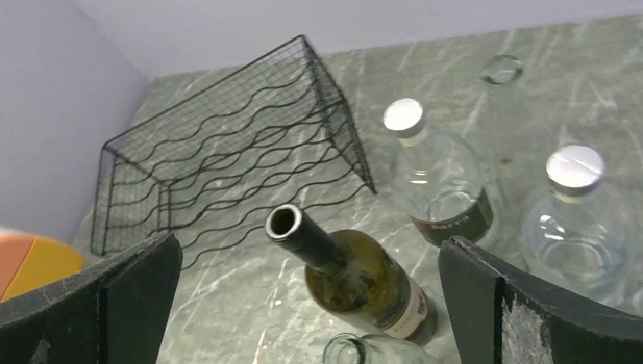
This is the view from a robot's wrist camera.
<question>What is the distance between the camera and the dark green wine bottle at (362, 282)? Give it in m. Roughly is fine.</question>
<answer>About 0.36 m.</answer>
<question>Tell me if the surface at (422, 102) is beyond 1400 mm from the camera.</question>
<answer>No.</answer>
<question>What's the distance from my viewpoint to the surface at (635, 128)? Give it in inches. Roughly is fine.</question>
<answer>About 20 in.</answer>
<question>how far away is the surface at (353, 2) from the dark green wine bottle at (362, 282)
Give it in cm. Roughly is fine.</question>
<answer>About 50 cm.</answer>
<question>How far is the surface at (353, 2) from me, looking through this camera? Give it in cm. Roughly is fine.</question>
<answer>About 71 cm.</answer>
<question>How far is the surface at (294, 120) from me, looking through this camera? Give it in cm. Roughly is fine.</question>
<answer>About 77 cm.</answer>
